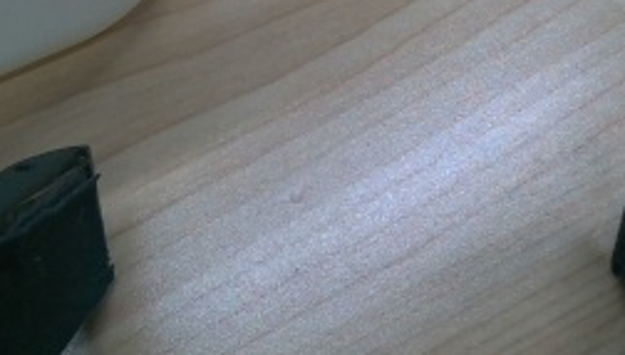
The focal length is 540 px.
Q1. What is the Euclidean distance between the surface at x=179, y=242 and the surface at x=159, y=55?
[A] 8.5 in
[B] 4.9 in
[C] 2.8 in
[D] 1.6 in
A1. [D]

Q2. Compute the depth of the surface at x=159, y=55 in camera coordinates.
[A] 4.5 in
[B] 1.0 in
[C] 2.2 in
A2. [A]

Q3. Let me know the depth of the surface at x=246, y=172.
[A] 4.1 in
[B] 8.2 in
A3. [A]

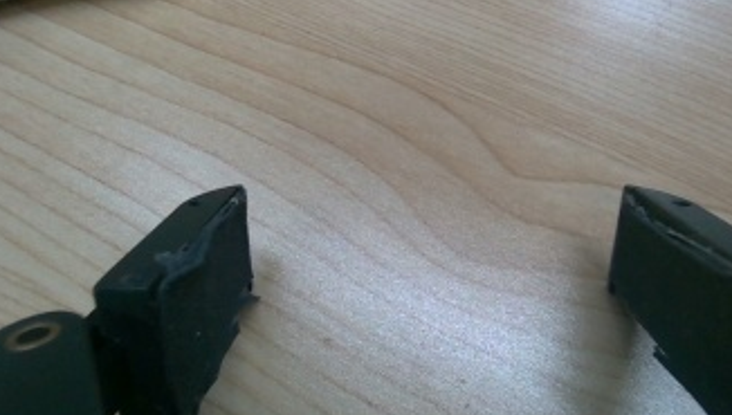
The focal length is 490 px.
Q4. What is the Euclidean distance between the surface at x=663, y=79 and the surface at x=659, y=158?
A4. 1.0 in

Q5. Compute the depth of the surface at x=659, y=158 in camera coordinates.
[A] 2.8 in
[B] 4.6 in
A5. [B]

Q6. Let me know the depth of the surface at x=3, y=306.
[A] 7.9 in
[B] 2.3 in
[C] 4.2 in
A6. [C]

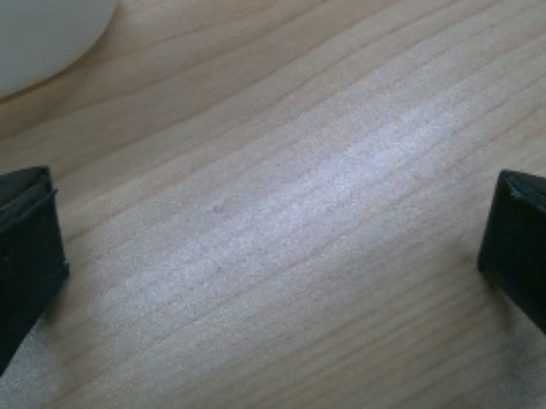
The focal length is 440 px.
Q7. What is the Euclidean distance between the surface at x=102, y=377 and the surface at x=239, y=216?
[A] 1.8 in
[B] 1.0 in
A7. [A]

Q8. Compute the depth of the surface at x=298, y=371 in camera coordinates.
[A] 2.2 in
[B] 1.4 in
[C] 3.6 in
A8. [C]

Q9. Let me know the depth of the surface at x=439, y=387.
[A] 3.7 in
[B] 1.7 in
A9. [A]

